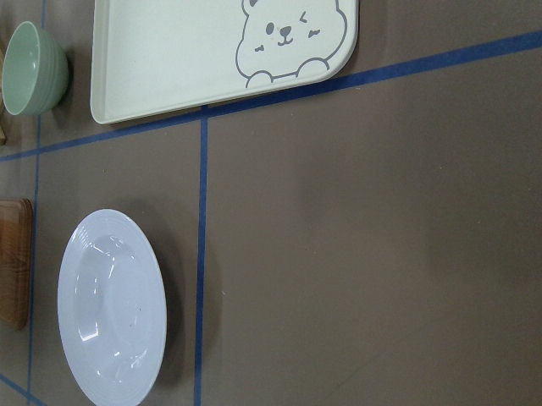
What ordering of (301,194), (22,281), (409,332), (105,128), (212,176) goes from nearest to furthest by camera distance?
(409,332), (301,194), (212,176), (105,128), (22,281)

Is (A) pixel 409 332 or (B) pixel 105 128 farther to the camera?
(B) pixel 105 128

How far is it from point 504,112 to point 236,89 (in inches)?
8.91

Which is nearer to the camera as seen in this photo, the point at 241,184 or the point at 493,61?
the point at 493,61

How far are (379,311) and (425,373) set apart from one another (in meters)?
0.048

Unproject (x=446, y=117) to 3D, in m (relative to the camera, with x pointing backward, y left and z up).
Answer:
(-0.260, -0.117, 0.056)

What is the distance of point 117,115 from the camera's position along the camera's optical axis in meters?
0.494

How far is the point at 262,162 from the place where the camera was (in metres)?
0.353

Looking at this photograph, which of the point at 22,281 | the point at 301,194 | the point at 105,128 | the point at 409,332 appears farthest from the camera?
the point at 22,281

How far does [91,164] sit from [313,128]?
0.353m

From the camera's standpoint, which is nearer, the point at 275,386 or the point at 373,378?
the point at 373,378

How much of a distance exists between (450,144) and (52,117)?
0.597m

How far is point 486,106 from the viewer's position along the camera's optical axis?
245 millimetres

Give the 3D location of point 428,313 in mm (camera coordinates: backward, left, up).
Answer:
(-262, -105, -75)

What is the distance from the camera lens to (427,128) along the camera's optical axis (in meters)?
0.267

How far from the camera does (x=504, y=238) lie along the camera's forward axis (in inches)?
9.33

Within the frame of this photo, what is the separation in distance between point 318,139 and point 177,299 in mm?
230

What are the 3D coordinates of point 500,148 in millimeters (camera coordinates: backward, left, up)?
(-240, -141, 33)

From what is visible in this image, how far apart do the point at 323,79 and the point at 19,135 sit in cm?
62.8

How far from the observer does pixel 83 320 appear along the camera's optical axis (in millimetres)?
486

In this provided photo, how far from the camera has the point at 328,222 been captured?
1.020 feet

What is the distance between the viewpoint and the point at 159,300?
380 mm

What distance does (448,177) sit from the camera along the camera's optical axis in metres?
0.258
